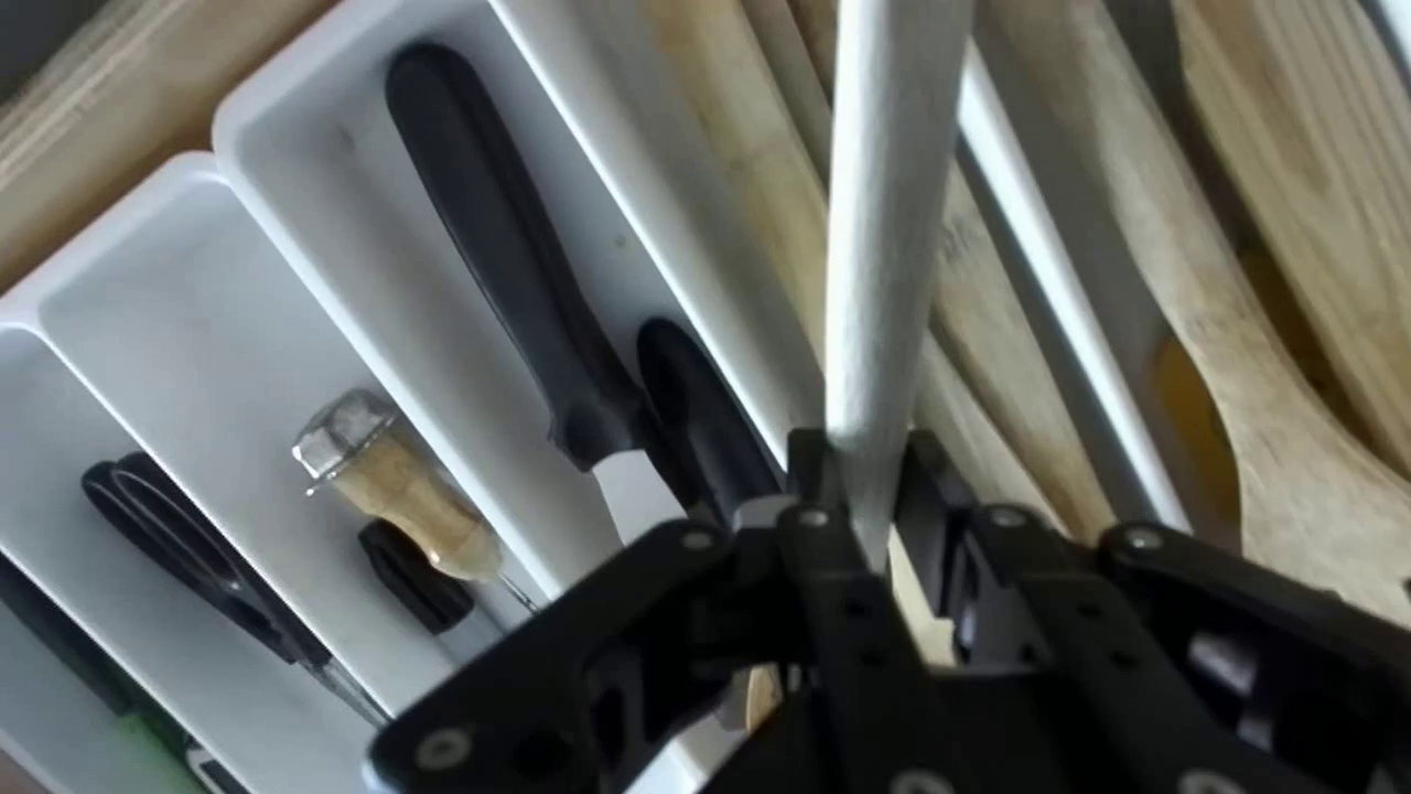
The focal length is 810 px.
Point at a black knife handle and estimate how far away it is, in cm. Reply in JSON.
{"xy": [453, 130], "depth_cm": 23.8}
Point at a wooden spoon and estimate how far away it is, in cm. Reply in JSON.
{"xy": [1325, 503], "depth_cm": 21.5}
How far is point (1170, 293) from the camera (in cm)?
21.3
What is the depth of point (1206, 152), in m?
0.21
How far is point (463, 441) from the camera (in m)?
0.27
